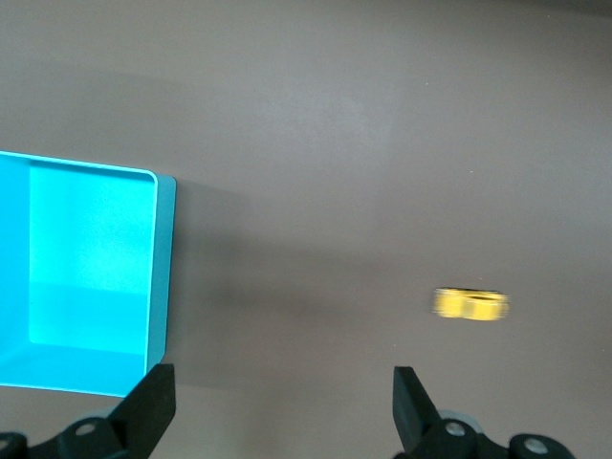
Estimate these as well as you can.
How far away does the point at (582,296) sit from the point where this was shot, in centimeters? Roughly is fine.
Roughly 62 cm.

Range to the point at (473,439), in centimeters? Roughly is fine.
I'd say 10 cm.

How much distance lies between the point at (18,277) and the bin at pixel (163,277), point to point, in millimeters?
Roughly 227 mm in a straight line.

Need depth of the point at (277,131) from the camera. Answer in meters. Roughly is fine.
It's about 0.57 m away.

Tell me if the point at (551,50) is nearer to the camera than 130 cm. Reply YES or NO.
YES.

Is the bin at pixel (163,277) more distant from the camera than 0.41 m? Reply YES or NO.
YES.

